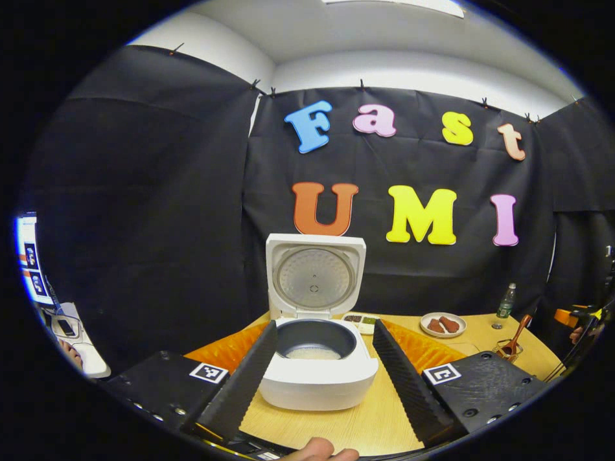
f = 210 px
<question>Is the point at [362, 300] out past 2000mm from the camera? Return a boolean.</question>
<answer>false</answer>
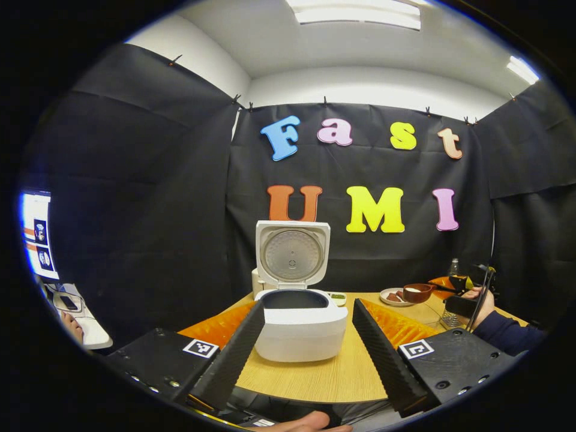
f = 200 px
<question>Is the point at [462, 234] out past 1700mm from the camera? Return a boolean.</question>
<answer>false</answer>
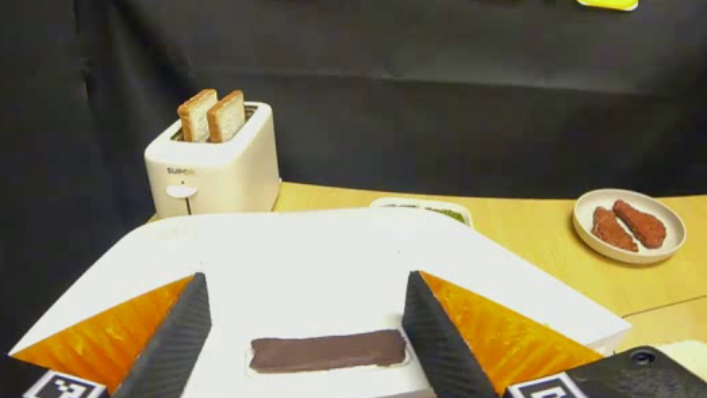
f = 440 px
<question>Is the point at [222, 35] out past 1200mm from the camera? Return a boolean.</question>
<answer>false</answer>
